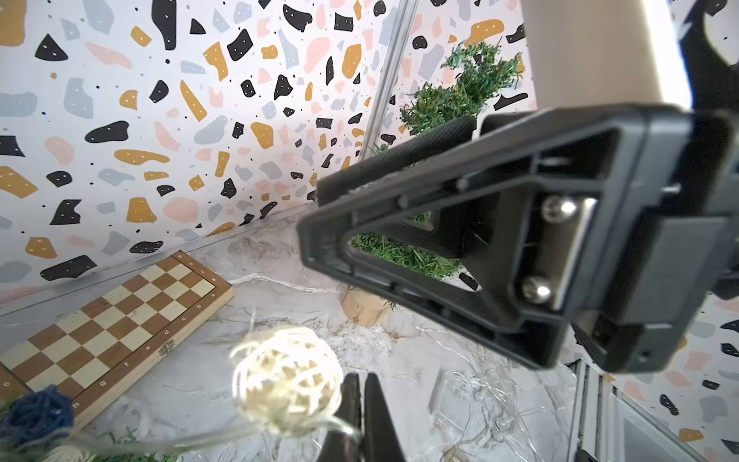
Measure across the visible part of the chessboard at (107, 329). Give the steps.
Actual span ≈ 12.7 cm
Edges: (91, 301), (136, 379)
Apparent span = √((136 - 91)² + (379 - 301)²) = 90 px
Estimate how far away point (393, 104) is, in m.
0.712
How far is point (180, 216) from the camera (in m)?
0.498
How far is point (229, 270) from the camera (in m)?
0.496
